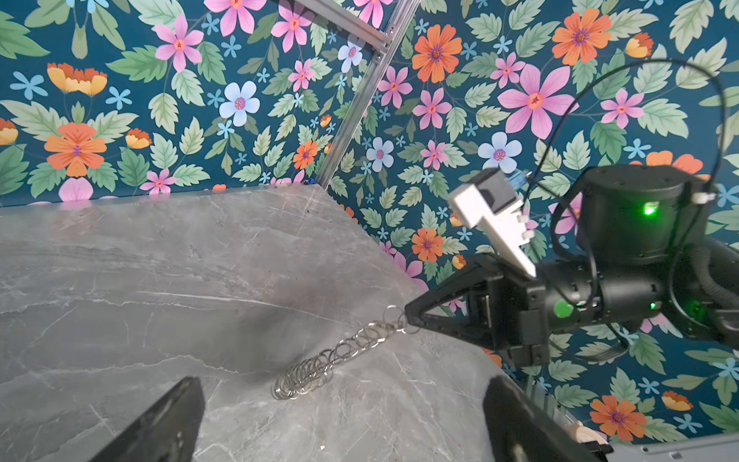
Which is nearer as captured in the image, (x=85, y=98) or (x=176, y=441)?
(x=176, y=441)

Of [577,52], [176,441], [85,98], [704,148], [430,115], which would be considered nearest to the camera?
[176,441]

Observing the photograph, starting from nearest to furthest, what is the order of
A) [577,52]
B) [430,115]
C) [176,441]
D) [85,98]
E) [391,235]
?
1. [176,441]
2. [85,98]
3. [577,52]
4. [430,115]
5. [391,235]

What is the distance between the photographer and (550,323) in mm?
260

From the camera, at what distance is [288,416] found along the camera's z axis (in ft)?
1.27

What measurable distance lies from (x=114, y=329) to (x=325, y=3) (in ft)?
1.92

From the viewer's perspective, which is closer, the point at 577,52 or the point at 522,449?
the point at 522,449

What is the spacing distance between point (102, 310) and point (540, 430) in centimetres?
46.6

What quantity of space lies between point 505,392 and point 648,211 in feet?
0.73

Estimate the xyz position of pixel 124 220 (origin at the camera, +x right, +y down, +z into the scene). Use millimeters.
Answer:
(-396, -16, 459)

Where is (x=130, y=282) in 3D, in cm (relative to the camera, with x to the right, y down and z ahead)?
(-33.1, 6.7, 39.5)

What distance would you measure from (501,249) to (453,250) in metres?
0.53

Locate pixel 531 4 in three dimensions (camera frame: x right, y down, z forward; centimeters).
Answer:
(32.1, -42.5, 61.9)

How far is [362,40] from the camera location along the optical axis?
711 millimetres

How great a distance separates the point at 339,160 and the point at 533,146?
1.657ft

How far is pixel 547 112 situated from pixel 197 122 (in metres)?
0.69

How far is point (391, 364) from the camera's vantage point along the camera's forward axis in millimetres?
544

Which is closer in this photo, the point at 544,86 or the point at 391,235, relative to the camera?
the point at 544,86

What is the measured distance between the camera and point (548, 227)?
2.223 ft

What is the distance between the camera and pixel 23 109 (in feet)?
1.13

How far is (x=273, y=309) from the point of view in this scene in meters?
0.49

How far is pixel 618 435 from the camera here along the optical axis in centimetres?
67.7

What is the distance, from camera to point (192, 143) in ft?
1.80
